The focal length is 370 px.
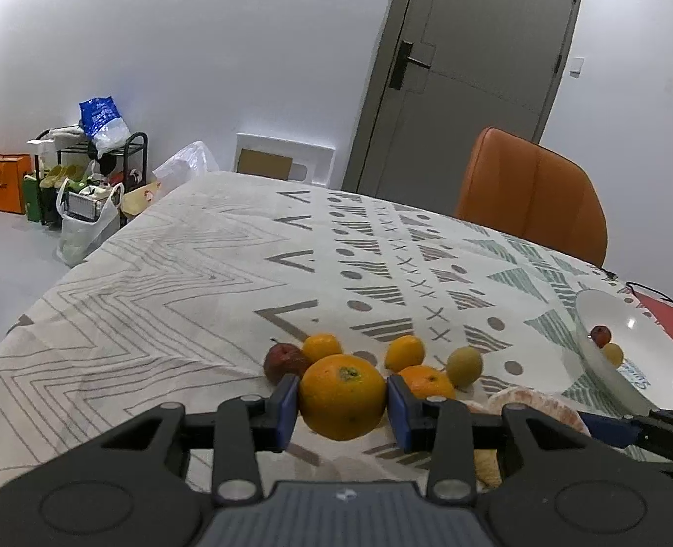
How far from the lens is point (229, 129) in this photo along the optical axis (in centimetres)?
155.7

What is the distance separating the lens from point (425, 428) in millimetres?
96

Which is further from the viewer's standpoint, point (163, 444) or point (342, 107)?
point (342, 107)

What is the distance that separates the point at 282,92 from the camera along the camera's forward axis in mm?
1485

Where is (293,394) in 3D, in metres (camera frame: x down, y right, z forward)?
(0.043, -0.015, 0.126)

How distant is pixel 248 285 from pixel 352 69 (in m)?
1.484

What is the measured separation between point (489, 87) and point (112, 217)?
5.836 feet

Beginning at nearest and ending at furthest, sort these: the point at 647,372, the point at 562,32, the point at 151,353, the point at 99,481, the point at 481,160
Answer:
the point at 99,481 < the point at 151,353 < the point at 647,372 < the point at 481,160 < the point at 562,32

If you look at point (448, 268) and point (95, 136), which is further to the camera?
point (95, 136)

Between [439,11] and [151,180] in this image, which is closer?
[439,11]

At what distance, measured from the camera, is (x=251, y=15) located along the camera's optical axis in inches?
50.97

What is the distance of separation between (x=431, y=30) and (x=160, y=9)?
1247mm

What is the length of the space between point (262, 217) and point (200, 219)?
6.7 centimetres

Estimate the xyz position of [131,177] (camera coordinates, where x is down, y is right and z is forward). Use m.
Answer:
(-0.482, -0.997, 1.551)

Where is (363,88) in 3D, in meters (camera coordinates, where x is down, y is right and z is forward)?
(-0.819, 0.116, 1.479)

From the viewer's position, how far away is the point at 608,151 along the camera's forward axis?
1074 mm

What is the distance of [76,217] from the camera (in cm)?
130.0

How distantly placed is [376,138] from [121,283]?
5.020 ft

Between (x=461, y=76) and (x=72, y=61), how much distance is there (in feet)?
6.397

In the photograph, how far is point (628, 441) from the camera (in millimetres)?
153

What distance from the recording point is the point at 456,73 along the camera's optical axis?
4.673 feet

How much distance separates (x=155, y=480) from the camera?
55 millimetres

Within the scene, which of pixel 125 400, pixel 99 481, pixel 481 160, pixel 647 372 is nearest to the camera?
pixel 99 481
